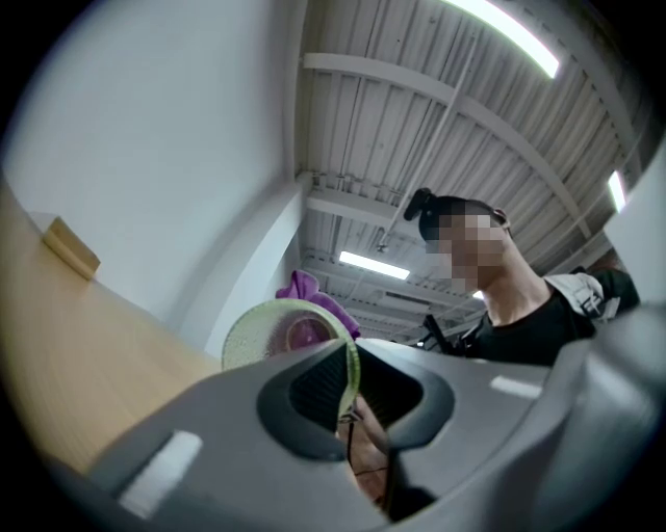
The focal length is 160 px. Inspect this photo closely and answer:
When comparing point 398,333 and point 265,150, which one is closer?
point 265,150

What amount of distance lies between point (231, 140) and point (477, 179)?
2540mm

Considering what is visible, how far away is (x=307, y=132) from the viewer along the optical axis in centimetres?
148.8

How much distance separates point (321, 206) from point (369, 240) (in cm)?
115.6

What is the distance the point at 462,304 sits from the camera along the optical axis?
3.417 metres

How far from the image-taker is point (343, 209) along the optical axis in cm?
196.0

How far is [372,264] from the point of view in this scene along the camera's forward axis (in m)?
2.428

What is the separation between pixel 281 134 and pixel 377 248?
5.809ft

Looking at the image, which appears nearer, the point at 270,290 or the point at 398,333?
the point at 270,290

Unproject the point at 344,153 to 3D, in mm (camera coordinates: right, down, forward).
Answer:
(57, -1322, 1661)

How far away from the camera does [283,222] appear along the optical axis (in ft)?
4.923

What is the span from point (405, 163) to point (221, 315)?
7.524 feet

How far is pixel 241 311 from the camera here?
109.1 centimetres

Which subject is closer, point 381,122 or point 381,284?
point 381,122

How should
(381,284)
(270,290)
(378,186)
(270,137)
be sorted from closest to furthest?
(270,137)
(378,186)
(270,290)
(381,284)

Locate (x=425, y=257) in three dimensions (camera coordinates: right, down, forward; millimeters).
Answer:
(1617, -106, 2776)

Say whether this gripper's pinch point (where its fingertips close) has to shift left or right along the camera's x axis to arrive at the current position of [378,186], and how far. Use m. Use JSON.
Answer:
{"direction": "right", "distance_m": 0.496}

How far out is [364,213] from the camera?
6.377 ft

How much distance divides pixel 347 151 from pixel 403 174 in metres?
0.739

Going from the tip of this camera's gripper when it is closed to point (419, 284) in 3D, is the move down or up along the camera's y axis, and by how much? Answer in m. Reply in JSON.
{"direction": "down", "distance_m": 0.466}

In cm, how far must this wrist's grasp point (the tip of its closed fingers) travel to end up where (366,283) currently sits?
347.9

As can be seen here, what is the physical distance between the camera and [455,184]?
160.5cm

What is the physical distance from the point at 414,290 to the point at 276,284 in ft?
9.988

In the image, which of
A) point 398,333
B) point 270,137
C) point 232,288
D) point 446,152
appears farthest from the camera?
point 398,333

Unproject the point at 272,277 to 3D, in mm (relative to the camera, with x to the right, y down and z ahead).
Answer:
(-1021, 229, 2233)

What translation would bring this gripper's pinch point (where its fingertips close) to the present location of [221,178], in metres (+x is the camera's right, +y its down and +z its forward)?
(-0.801, -0.619, 0.710)

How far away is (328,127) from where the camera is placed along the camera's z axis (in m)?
1.435
